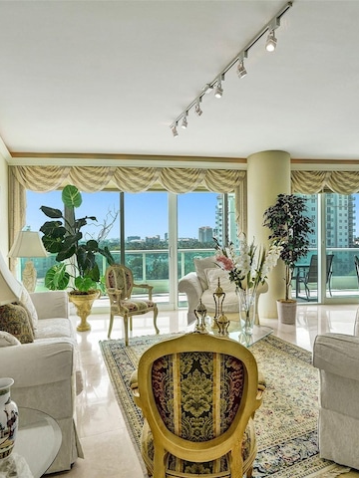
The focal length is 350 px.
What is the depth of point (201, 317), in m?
2.401
